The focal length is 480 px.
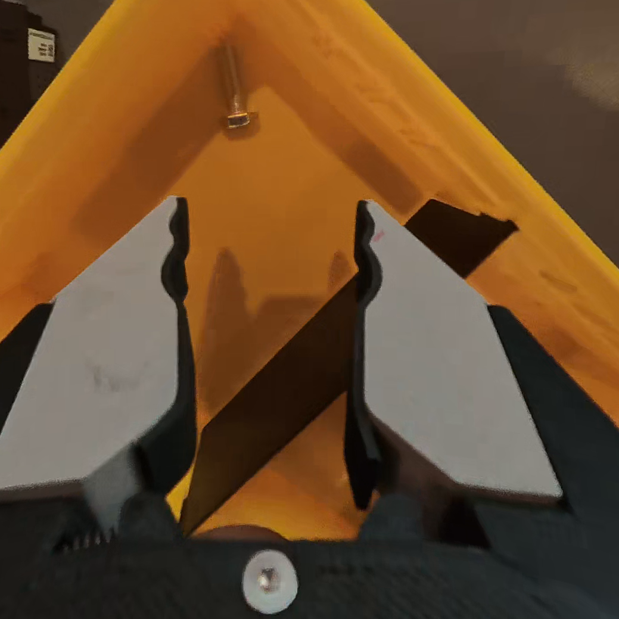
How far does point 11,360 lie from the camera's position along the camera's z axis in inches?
3.10

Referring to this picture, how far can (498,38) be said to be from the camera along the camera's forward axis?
0.223m

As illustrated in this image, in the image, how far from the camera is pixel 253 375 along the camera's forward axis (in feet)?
0.930

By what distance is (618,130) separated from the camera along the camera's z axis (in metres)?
0.250

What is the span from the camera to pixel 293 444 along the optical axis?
306 millimetres

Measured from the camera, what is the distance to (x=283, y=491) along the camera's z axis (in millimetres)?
295

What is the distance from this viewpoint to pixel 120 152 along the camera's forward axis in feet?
0.710

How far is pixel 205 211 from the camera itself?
240mm
